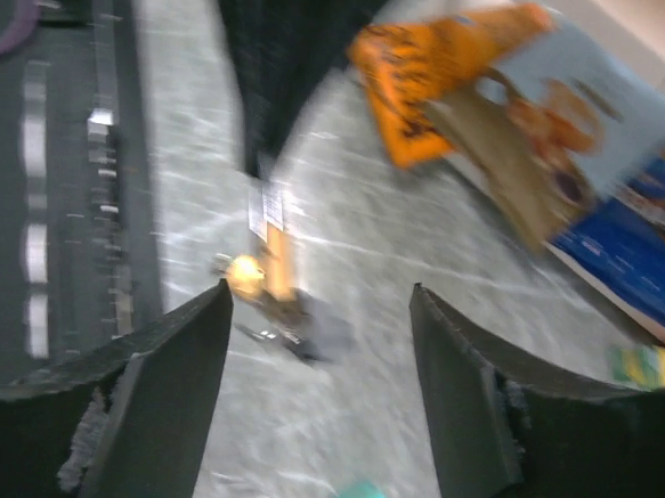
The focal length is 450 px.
So how far away from us is pixel [100, 364] in this picture? Tell me briefly.
Answer: Approximately 3.3 inches.
So how far away from us is pixel [589, 113] in this picture? Tell me briefly.
Answer: Approximately 19.2 inches.
So how far away from us is pixel [522, 8] in this picture? Tell me briefly.
Answer: Approximately 21.2 inches.
So how far away from us is pixel [313, 409] in this picture? Tell me briefly.
Answer: Approximately 15.9 inches.
